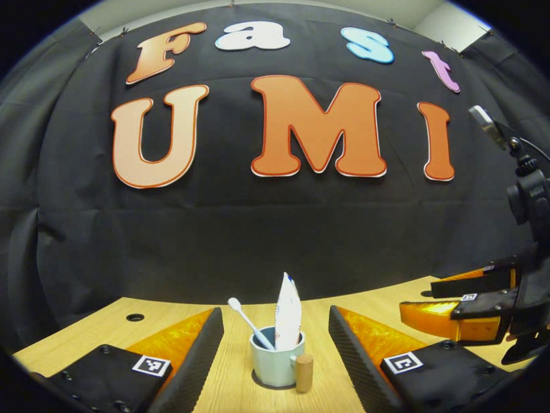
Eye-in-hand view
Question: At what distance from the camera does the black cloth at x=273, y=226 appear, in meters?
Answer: Roughly 0.563 m from the viewpoint.

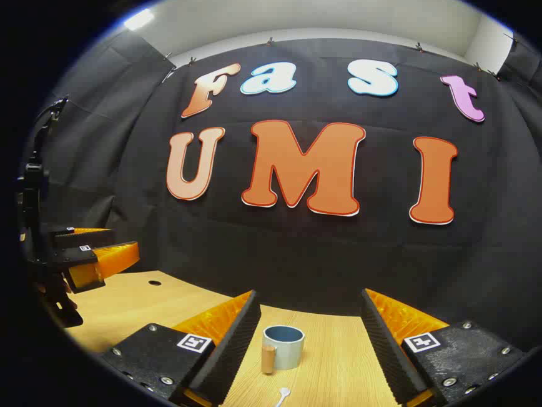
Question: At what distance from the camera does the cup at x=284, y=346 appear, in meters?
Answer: Roughly 0.260 m from the viewpoint.

